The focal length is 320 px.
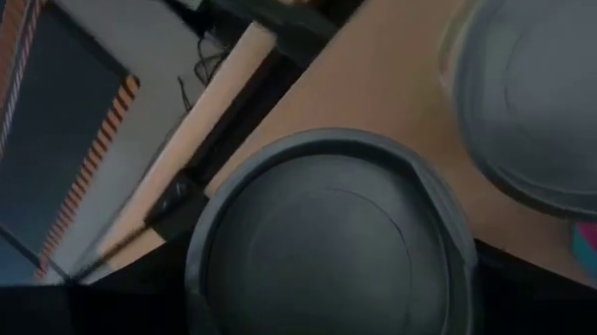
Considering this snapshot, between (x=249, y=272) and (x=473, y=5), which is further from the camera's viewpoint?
(x=473, y=5)

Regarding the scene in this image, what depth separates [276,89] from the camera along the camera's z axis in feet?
0.536

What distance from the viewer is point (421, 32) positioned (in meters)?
0.116

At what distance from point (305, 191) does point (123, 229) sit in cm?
23.6

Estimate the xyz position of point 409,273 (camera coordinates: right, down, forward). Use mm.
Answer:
(27, 26, 77)

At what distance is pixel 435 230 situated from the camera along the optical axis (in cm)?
7.6

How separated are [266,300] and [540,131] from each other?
7.0 centimetres

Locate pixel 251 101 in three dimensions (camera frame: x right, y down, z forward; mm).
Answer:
(-25, -35, 170)

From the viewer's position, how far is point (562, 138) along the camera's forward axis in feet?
0.211

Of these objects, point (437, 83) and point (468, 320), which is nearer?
point (468, 320)

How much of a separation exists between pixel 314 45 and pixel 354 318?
109mm

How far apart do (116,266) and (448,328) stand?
28.5cm

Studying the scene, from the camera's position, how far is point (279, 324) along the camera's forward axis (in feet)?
0.249

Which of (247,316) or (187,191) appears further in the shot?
(187,191)

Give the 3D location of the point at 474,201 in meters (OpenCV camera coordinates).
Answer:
(0.072, 0.014, 0.132)

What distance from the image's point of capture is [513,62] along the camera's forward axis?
0.064 m

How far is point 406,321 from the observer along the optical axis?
0.249 feet

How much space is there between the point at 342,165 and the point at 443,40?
7.0cm

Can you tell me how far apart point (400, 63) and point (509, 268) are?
8.2 centimetres

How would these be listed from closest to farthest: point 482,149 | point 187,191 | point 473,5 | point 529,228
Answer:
point 482,149 < point 473,5 < point 529,228 < point 187,191

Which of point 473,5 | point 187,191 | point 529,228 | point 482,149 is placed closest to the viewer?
point 482,149

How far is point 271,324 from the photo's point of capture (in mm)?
76

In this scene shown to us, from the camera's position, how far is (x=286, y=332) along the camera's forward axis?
0.076 meters
